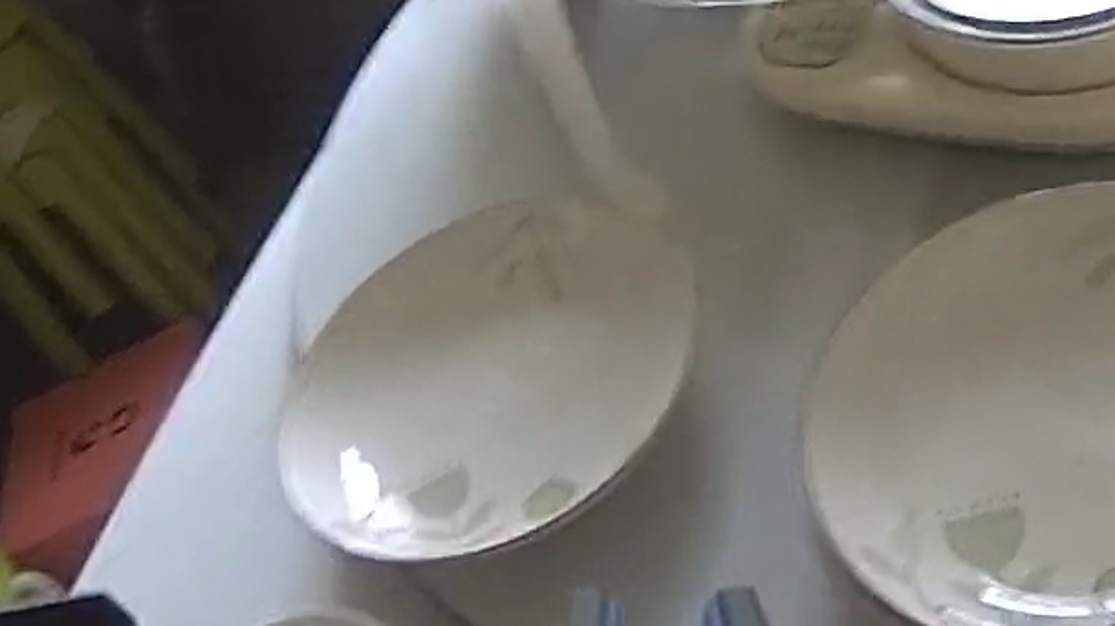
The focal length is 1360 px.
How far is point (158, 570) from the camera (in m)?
0.61
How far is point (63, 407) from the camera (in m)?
1.82
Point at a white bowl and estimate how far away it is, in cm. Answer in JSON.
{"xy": [1086, 414], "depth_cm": 43.2}
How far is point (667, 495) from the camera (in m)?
0.51
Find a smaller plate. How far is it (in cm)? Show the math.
Pixel: (497, 374)
Endpoints: (328, 541), (645, 224)
Span in pixels = sqrt((645 - 328)**2 + (541 - 224)**2) = 448 px
Physical span ~ 18.3 cm
Depth = focal length * physical span / span in pixels = 1360 * 18.3 / 448 = 55.6 cm
